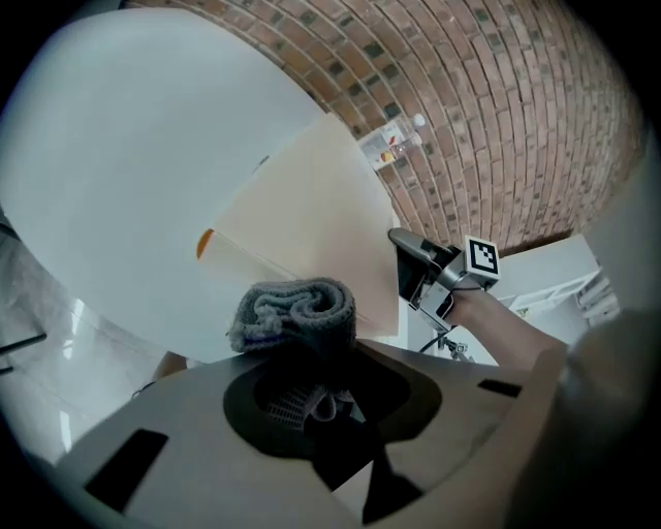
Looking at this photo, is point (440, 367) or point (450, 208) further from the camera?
point (450, 208)

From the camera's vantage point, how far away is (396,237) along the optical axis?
0.820 feet

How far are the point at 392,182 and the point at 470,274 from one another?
0.513 m

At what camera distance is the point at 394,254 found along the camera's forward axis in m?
0.267

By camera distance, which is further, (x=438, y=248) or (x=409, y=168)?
(x=409, y=168)

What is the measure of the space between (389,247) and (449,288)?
116 millimetres

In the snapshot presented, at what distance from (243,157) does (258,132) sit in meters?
0.067

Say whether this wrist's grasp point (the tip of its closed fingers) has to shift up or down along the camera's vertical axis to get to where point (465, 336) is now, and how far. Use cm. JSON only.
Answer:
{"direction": "down", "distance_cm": 75.5}

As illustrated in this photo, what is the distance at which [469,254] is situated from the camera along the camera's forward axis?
0.605 ft

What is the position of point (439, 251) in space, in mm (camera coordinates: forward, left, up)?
(216, -174, 21)

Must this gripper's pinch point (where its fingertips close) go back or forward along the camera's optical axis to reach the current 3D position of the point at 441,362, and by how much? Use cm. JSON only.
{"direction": "back", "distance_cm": 5.4}

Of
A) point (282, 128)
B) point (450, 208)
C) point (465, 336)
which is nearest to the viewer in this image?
point (282, 128)

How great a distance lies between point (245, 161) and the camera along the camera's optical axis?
5.76 inches

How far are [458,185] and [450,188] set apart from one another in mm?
33

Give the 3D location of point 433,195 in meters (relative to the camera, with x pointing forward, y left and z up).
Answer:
(0.558, -0.440, 0.294)

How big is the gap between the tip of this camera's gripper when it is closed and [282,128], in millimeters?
314

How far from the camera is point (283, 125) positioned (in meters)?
0.213

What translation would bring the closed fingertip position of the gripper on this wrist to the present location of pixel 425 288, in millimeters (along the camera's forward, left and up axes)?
(106, -139, 17)

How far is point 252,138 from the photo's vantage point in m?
0.160

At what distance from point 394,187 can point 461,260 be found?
500 millimetres

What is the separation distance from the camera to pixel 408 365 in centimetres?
6.0

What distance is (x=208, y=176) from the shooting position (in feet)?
0.370

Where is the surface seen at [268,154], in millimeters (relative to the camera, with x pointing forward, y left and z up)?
(174, 81, 147)

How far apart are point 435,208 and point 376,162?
0.372 metres

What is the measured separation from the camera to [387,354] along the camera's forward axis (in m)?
0.070

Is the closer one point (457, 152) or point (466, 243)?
point (466, 243)

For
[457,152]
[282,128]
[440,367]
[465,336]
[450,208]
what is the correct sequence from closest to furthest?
[440,367] < [282,128] < [457,152] < [450,208] < [465,336]
